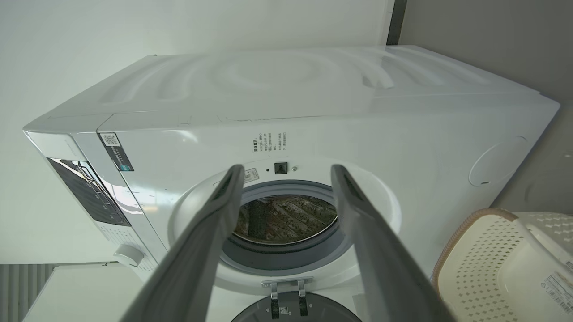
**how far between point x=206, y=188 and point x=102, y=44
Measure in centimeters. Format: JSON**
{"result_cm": 73.3}

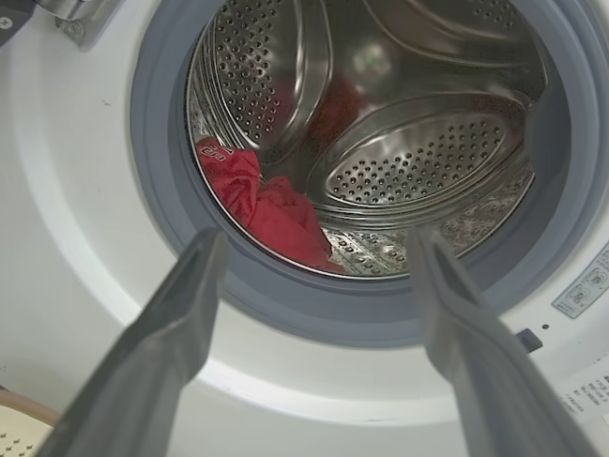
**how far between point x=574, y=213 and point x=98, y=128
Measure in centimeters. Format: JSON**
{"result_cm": 35.4}

